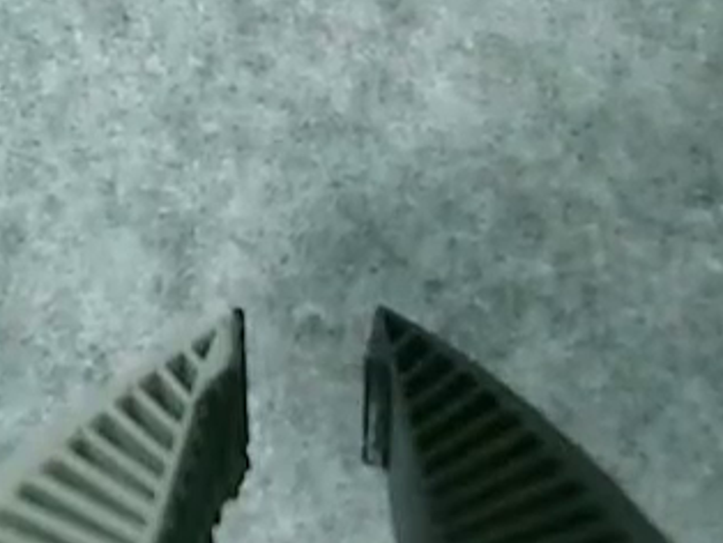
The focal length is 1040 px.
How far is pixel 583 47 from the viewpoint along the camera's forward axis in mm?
140

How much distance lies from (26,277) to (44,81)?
29 millimetres

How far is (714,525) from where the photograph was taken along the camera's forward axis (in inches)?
5.72

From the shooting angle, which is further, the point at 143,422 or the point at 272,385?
the point at 272,385

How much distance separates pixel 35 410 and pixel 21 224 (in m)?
0.027

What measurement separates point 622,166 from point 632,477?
0.043m

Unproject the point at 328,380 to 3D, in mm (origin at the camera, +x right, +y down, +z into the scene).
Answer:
(-5, 15, 150)

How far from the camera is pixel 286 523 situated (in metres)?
0.152

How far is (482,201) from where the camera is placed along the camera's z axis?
0.143m

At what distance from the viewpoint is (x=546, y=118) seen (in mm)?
141

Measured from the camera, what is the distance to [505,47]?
141 mm

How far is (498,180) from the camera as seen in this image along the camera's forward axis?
0.468 feet

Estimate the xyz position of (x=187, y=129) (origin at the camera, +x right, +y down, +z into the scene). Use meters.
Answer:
(-0.025, -0.020, 0.149)

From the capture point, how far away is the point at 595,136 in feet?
0.465

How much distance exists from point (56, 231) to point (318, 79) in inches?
1.75

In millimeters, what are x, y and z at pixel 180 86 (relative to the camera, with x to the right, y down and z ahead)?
(-26, -27, 149)

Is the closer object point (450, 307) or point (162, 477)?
point (162, 477)

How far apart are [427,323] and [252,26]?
0.049 m

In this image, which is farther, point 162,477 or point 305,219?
point 305,219

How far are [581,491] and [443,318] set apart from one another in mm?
52

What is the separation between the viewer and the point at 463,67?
0.141 m
